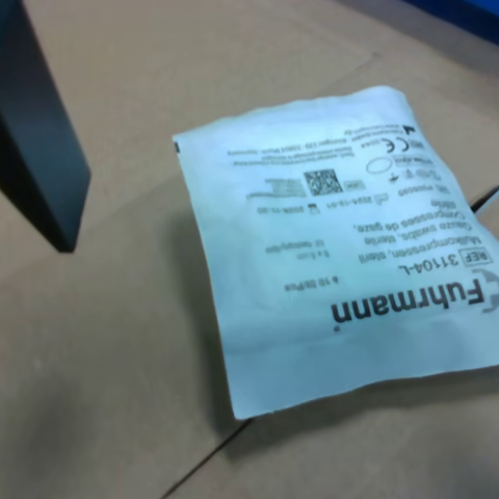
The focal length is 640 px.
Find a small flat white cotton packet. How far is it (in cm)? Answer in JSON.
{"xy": [351, 251], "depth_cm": 14.6}
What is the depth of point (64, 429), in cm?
14.3
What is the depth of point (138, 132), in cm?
21.5
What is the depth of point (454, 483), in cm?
13.8
